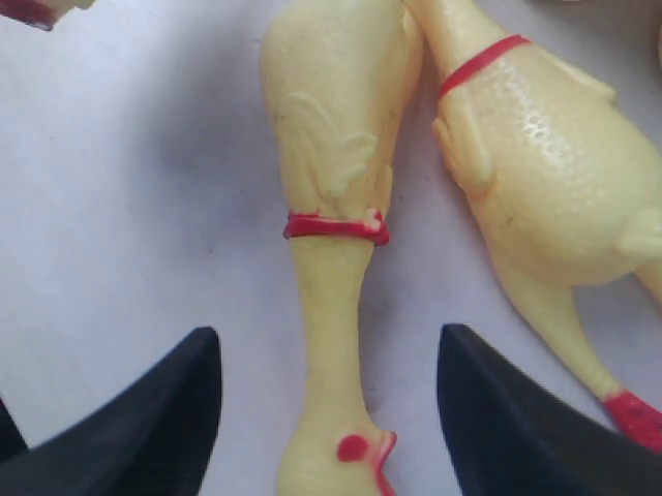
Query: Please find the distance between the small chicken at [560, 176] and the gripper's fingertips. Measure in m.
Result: 0.150 m.
